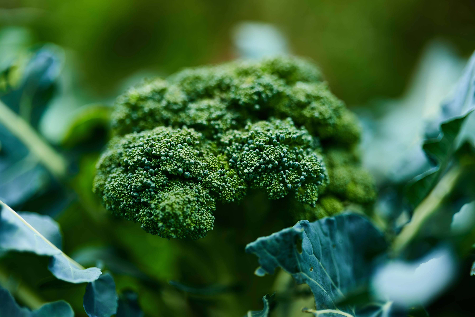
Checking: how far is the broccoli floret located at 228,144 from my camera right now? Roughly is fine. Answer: 0.16 m
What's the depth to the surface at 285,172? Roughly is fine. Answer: 0.15 m
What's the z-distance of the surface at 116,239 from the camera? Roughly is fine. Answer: 0.21 m
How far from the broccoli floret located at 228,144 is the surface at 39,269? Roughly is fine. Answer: 0.12 m
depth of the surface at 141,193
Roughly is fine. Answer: 0.15 m
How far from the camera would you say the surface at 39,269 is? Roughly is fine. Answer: 0.20 m
